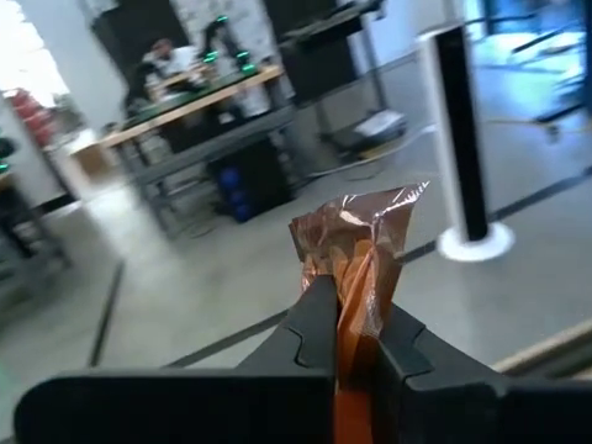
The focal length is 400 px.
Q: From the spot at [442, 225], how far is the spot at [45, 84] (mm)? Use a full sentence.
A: A string stretched from the spot at [442, 225] to the spot at [45, 84] would measure 4108 mm.
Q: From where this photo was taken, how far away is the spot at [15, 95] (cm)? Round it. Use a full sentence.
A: In camera coordinates, the spot at [15, 95] has a depth of 378 cm.
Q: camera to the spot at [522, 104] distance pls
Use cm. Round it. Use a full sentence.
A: In camera coordinates, the spot at [522, 104] has a depth of 283 cm.
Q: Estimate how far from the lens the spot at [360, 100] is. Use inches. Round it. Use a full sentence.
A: From the viewpoint of this photo, the spot at [360, 100] is 147 in away.
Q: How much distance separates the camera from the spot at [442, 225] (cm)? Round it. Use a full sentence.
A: Relative to the camera, the spot at [442, 225] sits at a depth of 193 cm.
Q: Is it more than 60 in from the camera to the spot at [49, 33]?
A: yep
